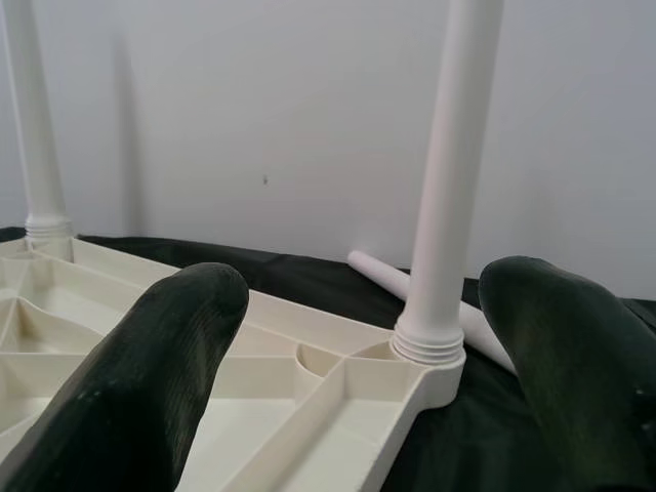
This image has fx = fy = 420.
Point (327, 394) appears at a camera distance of twenty-seven centimetres.
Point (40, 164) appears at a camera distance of forty-eight centimetres.
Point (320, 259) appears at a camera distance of fifty-nine centimetres.
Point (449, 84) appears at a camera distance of twenty-six centimetres.
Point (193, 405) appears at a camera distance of seven centimetres.
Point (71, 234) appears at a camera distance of fifty-three centimetres.
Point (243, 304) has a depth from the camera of ten centimetres.
